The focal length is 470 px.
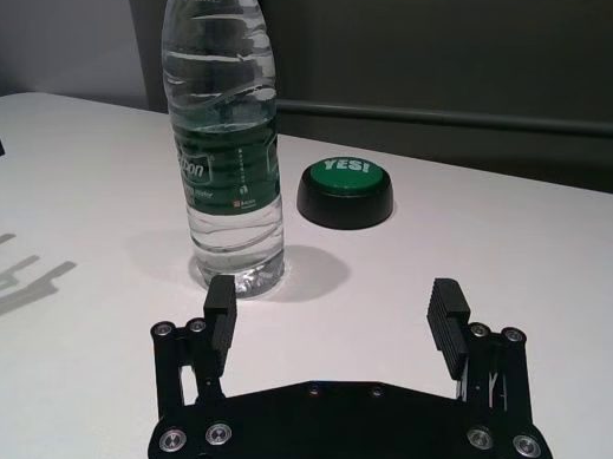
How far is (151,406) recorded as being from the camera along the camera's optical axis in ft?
0.82

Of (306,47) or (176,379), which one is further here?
(306,47)

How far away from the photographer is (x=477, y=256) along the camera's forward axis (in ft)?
1.19

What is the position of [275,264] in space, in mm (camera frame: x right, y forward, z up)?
(-22, 331, -25)

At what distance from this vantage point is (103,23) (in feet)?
2.13

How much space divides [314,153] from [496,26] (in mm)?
495

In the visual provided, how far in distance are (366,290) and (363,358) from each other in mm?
63

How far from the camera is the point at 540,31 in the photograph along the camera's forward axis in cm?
78.8

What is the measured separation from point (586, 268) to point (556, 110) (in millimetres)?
605

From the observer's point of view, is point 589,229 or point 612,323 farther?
point 589,229

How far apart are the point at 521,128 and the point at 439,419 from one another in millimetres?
713

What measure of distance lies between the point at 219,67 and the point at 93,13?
523mm

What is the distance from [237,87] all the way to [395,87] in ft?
2.40

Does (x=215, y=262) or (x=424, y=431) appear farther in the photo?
(x=215, y=262)

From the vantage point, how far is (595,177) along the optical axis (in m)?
0.89

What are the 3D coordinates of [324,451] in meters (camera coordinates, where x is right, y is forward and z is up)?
(0.004, 0.099, -0.048)

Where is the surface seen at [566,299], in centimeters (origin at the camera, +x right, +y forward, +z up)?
(17.9, 32.0, -4.8)

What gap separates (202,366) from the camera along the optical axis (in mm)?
138

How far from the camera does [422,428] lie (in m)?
0.10

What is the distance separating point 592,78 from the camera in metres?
0.80

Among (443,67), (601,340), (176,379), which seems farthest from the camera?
(443,67)

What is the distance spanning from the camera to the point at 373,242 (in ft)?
1.26

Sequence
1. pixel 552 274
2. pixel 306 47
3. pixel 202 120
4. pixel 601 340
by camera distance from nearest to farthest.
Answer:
pixel 202 120 → pixel 601 340 → pixel 552 274 → pixel 306 47
